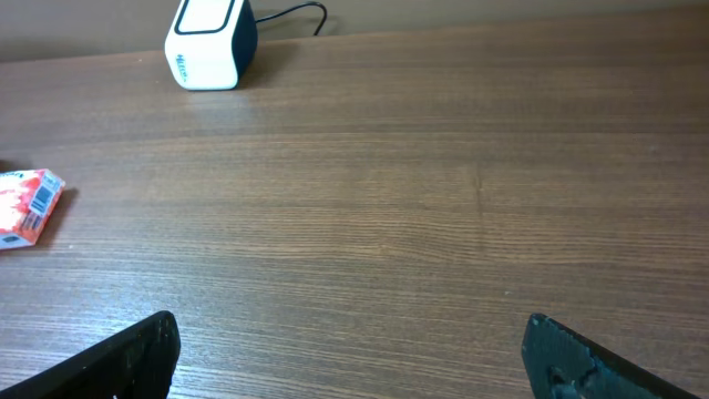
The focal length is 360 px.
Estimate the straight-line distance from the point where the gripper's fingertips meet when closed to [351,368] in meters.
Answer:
0.14

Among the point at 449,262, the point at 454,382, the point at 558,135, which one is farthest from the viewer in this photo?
the point at 558,135

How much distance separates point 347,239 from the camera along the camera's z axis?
28.1cm

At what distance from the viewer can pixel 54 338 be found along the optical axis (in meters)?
0.25

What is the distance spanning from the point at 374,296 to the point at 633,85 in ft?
1.16

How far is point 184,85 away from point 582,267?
18.59 inches

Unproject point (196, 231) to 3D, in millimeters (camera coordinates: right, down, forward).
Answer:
(-132, 28, 306)

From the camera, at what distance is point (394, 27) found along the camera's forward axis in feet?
1.72

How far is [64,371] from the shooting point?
62 millimetres

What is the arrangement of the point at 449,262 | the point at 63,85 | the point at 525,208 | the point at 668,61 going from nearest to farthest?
the point at 449,262 → the point at 525,208 → the point at 668,61 → the point at 63,85

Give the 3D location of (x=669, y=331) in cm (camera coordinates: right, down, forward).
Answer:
(18.8, 7.9, 21.0)

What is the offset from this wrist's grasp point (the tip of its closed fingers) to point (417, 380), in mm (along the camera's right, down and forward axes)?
(39, 71, 114)

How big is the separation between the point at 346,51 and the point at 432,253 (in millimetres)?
338

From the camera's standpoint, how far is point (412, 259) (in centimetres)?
26.3

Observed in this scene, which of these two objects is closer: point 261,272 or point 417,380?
point 417,380

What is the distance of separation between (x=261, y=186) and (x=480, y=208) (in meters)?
0.19

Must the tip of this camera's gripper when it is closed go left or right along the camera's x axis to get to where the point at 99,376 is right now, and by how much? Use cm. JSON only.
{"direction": "left", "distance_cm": 4.7}

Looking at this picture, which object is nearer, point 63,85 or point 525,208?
point 525,208

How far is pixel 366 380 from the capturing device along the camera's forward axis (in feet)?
0.69

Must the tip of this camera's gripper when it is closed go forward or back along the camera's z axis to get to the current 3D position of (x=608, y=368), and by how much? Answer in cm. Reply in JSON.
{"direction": "back", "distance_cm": 3.0}

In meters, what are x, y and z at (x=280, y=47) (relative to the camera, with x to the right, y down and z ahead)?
(-0.103, -0.222, 0.525)

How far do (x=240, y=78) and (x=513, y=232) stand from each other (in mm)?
385

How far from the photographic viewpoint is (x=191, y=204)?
328 millimetres

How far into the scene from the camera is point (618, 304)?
0.734 feet

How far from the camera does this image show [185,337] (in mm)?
243

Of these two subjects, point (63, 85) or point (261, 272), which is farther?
point (63, 85)

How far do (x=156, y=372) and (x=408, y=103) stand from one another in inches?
14.07
